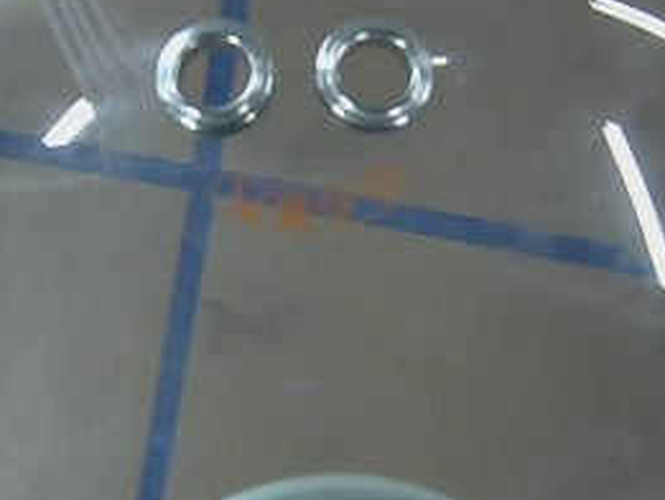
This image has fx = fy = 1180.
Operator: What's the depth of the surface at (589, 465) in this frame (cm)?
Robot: 39.8 cm
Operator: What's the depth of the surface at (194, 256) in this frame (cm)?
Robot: 40.7 cm
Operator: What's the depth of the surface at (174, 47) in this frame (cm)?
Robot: 20.7 cm
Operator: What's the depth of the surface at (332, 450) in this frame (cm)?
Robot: 42.1 cm
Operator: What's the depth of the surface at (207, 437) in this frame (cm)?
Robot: 39.9 cm
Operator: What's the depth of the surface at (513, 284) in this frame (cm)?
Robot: 41.1 cm
